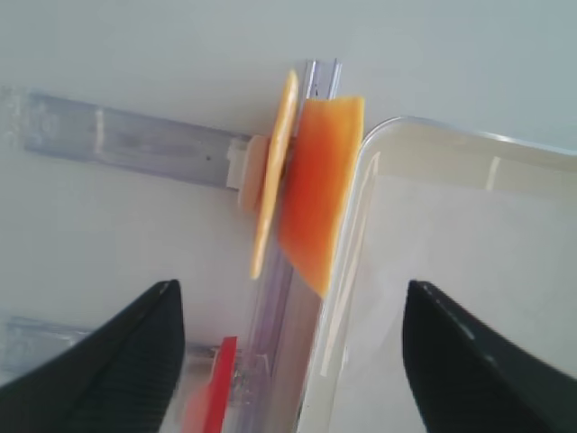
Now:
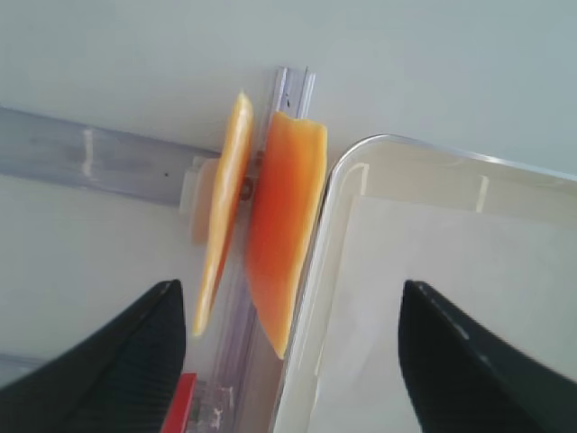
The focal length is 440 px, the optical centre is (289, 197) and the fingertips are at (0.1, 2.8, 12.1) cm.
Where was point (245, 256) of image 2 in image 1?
[280, 231]
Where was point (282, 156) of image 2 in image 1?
[317, 134]
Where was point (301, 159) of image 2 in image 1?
[339, 128]
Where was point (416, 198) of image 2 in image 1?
[433, 176]
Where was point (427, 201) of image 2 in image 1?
[443, 179]
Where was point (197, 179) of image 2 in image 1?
[245, 153]
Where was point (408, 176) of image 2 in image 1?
[426, 155]
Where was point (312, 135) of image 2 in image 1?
[349, 108]
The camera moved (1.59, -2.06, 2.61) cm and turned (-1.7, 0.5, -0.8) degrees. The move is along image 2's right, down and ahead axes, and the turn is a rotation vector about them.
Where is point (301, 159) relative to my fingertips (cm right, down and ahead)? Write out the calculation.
Match in image 1: (339, 128)
Lens distortion: small
Corrected for the turn = (339, 128) rotated by (1.7, -0.5, 0.8) degrees = (336, 115)
Disparity in y = 115 - 159 = -44 px
Pixels from centre = 115 - 197 = -82 px
Depth = (focal length * move down - pixels from centre * move ahead) / disparity = (440 * (-2.06) - (-82) * 2.61) / (-44) = (-906.4 - (-214.02)) / (-44) = -692.38 / (-44) = 15.7 cm
Right of the camera = (x - centre x) * depth / focal length = (301 - 289) * 15.7 / 440 = 0.4 cm
Down from the camera = (y - centre y) * depth / focal length = (159 - 197) * 15.7 / 440 = -1.4 cm
From the fingertips = (right, down, depth) - fingertips = (0.4, -1.4, 15.7) - (0.1, 2.8, 12.1) = (0.3, -4.2, 3.6) cm
Between the fingers? no
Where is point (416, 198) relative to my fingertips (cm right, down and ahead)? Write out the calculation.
Match in image 1: (433, 176)
Lens distortion: small
Corrected for the turn = (433, 176) rotated by (1.7, -0.5, 0.8) degrees = (429, 165)
Disparity in y = 165 - 198 = -33 px
Pixels from centre = 165 - 197 = -32 px
Depth = (focal length * move down - pixels from centre * move ahead) / disparity = (440 * (-2.06) - (-32) * 2.61) / (-33) = (-906.4 - (-83.52)) / (-33) = -822.88 / (-33) = 24.9 cm
Right of the camera = (x - centre x) * depth / focal length = (416 - 289) * 24.9 / 440 = 7.2 cm
Down from the camera = (y - centre y) * depth / focal length = (198 - 197) * 24.9 / 440 = 0.1 cm
From the fingertips = (right, down, depth) - fingertips = (7.2, 0.1, 24.9) - (0.1, 2.8, 12.1) = (7.1, -2.7, 12.8) cm
Between the fingers? no
